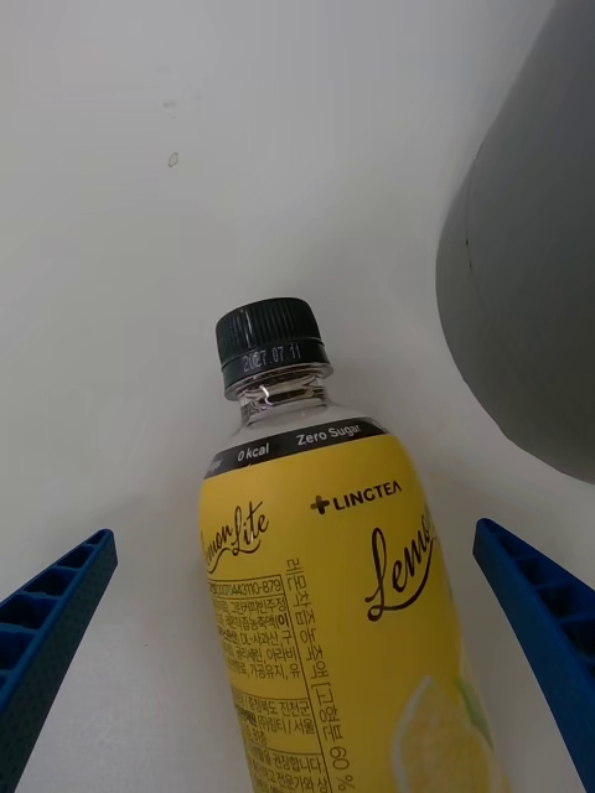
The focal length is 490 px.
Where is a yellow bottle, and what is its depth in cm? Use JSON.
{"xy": [340, 584], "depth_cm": 10.5}
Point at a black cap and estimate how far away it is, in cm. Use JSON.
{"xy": [269, 340], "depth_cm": 13.1}
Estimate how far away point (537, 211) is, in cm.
11.2
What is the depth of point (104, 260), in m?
0.180
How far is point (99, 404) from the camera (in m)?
0.171
